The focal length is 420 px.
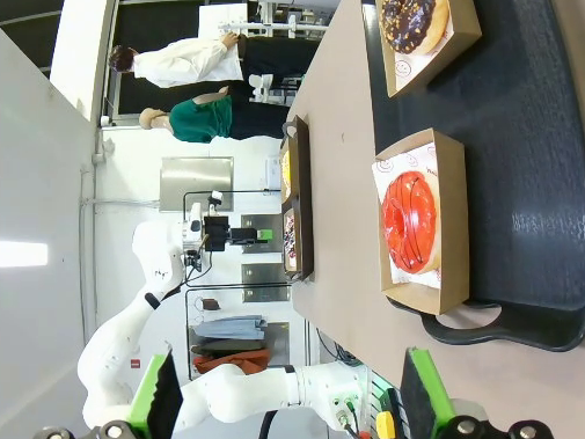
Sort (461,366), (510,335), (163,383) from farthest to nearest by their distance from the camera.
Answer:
(461,366)
(510,335)
(163,383)

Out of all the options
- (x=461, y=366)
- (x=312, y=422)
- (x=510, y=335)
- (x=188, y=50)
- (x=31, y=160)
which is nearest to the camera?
(x=510, y=335)

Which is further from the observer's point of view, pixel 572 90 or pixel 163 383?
pixel 572 90

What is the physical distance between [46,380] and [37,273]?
0.834 meters

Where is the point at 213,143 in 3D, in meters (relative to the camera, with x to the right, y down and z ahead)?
(-0.828, -0.813, 4.349)

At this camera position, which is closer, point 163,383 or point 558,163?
point 163,383

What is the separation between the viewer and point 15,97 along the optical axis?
8.097 feet

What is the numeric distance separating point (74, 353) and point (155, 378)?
12.787ft

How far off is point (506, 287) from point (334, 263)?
1.576 ft

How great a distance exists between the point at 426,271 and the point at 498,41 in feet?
0.614

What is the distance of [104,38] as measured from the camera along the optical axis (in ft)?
13.723

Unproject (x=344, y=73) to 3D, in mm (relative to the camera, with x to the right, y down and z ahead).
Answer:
(84, -235, 647)

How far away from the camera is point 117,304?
400.7cm

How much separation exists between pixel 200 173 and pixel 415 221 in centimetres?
412.3

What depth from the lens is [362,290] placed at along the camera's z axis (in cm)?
59.1

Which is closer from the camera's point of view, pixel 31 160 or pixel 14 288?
pixel 14 288

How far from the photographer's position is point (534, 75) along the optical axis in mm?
227

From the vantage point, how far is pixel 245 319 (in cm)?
412.9

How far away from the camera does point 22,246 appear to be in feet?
8.502

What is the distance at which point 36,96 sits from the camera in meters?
2.806

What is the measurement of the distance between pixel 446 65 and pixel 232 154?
4.137m

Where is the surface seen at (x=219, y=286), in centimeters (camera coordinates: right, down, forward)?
(-74.1, 67.9, 419.0)

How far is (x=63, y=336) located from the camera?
311.0 centimetres
